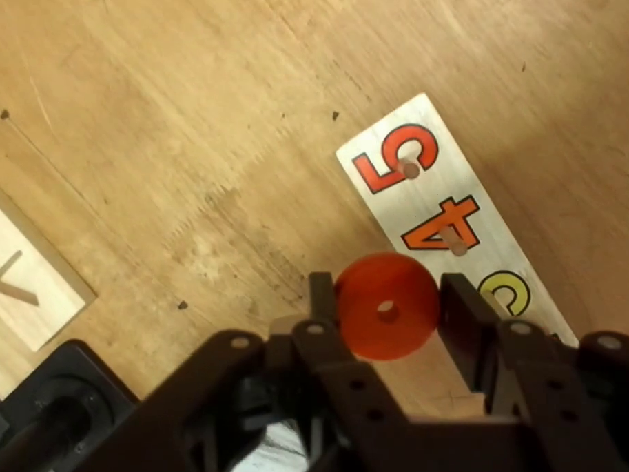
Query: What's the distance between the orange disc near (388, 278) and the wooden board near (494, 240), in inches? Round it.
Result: 5 inches
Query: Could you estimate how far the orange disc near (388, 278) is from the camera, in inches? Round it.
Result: 6 inches
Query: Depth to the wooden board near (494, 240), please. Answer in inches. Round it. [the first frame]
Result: 11 inches
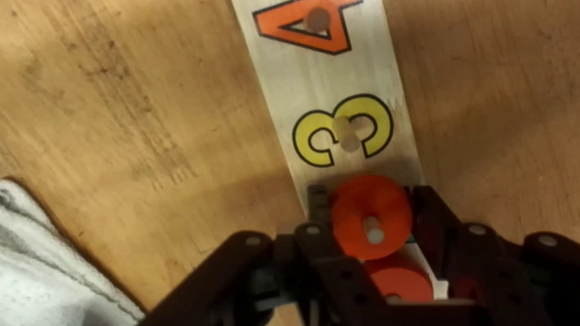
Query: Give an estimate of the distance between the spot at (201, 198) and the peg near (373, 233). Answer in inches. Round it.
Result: 3 inches
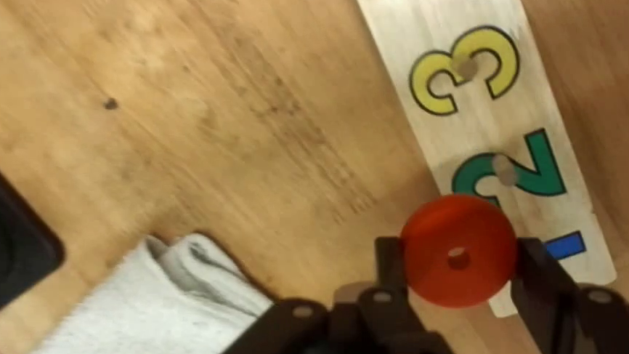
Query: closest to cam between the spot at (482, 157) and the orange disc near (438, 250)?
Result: The orange disc near (438, 250)
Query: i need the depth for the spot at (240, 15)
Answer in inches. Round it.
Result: 9 inches
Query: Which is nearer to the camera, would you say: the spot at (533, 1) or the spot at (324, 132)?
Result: The spot at (533, 1)
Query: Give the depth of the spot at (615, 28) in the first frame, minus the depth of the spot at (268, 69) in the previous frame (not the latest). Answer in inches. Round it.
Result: 3 inches
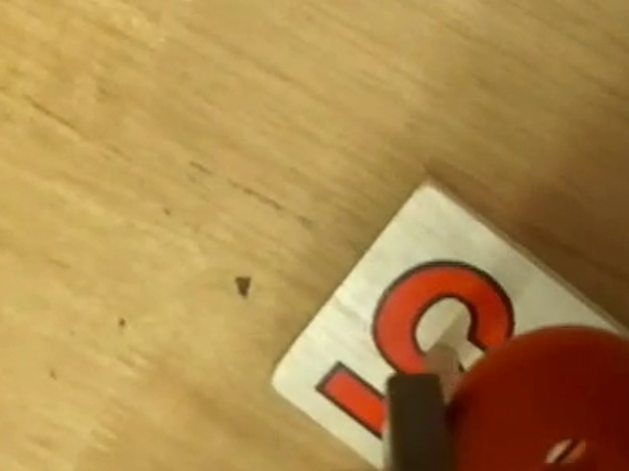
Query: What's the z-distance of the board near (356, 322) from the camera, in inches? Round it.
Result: 10 inches
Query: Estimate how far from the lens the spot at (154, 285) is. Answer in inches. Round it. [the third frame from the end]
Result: 8 inches
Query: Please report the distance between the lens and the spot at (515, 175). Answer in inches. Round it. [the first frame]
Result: 10 inches
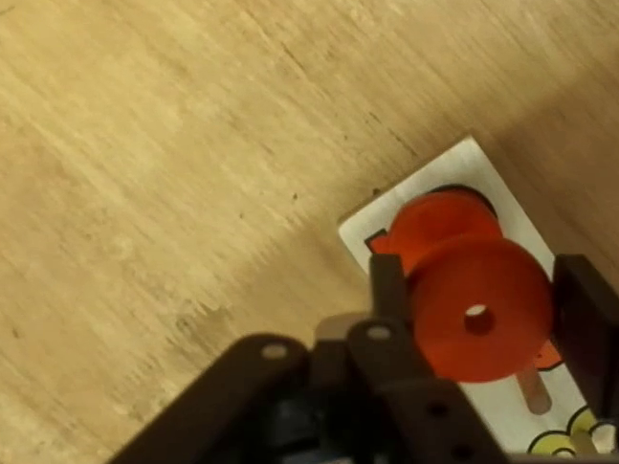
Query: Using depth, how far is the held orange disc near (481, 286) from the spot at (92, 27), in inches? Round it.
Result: 6 inches
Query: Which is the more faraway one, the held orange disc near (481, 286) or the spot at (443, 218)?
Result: The spot at (443, 218)
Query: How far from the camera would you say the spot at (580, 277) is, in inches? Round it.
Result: 6 inches
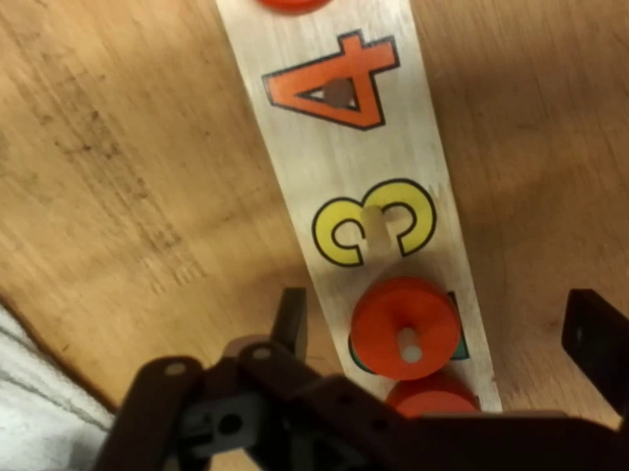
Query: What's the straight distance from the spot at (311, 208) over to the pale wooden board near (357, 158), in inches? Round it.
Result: 1 inch
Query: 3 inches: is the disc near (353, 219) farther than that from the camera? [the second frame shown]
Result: Yes
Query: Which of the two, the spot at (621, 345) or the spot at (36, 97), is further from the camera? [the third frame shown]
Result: The spot at (36, 97)
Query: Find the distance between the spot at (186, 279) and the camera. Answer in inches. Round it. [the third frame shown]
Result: 10 inches
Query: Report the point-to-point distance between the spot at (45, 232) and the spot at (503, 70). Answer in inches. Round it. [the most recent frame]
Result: 7 inches
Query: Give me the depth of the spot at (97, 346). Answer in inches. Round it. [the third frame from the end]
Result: 10 inches
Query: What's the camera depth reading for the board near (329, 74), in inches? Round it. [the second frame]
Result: 7 inches
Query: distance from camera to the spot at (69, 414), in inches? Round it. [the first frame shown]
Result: 12 inches
